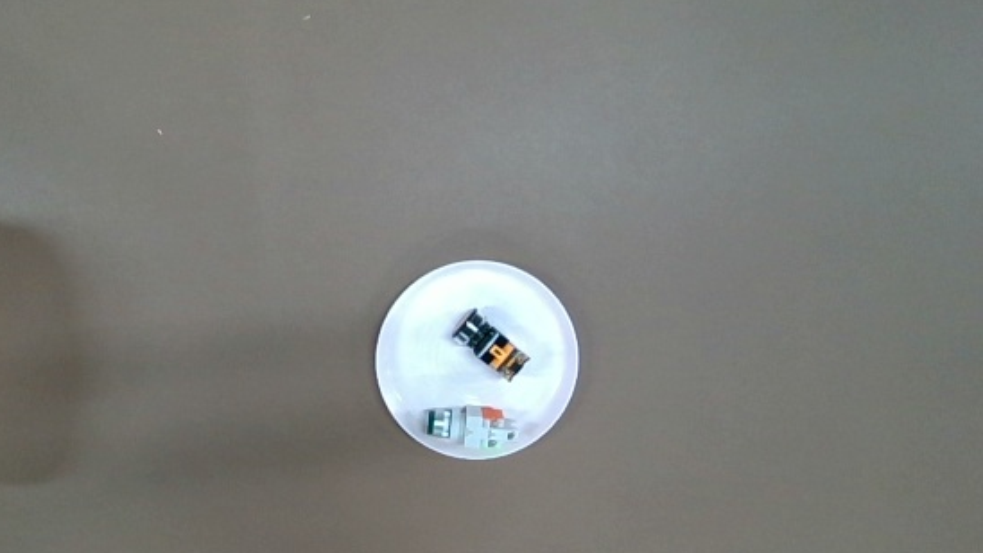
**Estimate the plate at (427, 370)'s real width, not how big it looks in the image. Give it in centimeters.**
18.6 centimeters

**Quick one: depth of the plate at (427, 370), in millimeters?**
650 millimeters

